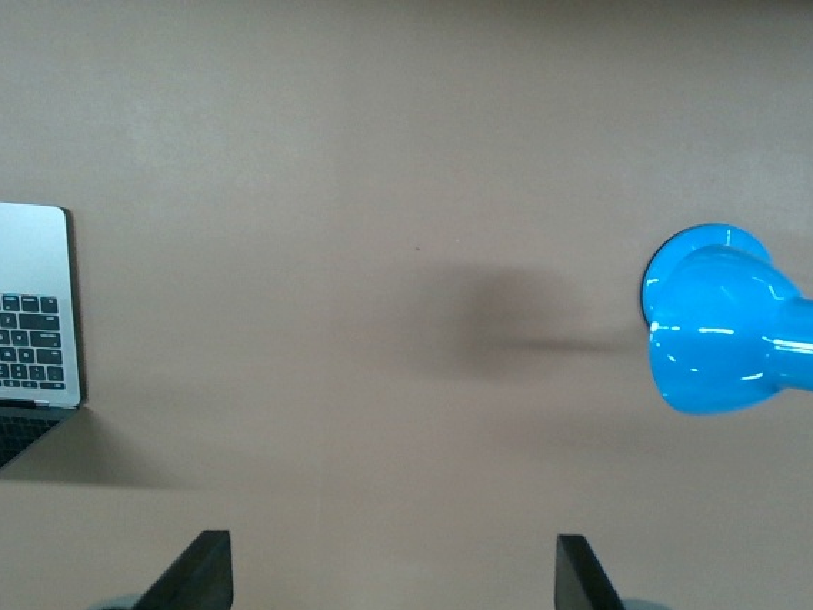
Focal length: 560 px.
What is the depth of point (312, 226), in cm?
56.7
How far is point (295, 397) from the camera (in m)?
0.606
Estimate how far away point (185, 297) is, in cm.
58.0
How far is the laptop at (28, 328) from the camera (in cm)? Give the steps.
True size ~ 24.0 cm
Edge pixels: (28, 205), (28, 446)
Size in the image = 446 - 205 = 241 px
Distance = focal length * true size / size in the image = 560 * 24.0 / 241 = 55.8 cm
